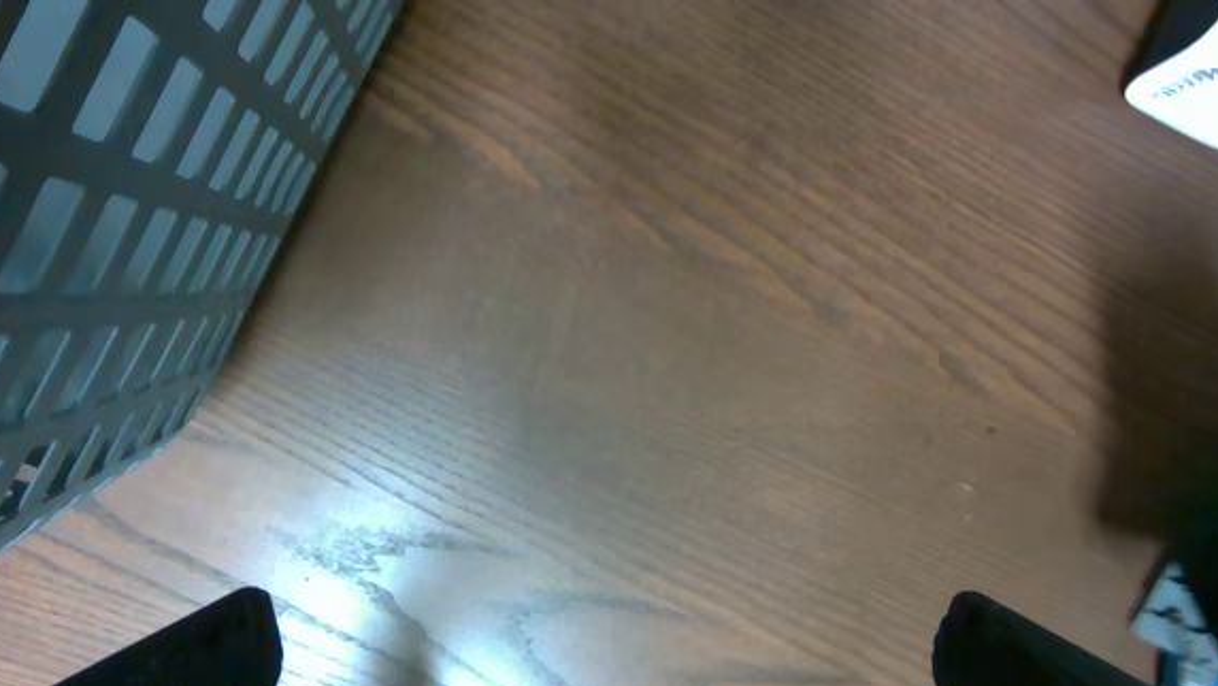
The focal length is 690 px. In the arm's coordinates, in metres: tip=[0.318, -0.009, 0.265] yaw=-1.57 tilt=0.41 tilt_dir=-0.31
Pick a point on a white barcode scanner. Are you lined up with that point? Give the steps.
White barcode scanner: pixel (1206, 67)
Where the gripper would land: (530, 414)
Error right in the picture ≈ 0.340 m
Error up in the picture ≈ 0.183 m
Picture right, in the arm's axes = (cos(yaw), sin(yaw)) = (cos(-1.57), sin(-1.57)) = (0.001, -1.000)
Picture up, in the arm's axes = (-sin(yaw), cos(yaw)) = (1.000, 0.001)
Move = error right × picture right + error up × picture up = 0.340 × (0.001, -1.000) + 0.183 × (1.000, 0.001) = (0.183, -0.340) m
New position = tip + move = (0.318, -0.009) + (0.183, -0.340) = (0.501, -0.349) m
Length of the move = √(0.183² + (-0.340)²) = 0.386 m
Lined up (within 0.02 m)? 0.386 ≥ 0.02, so no
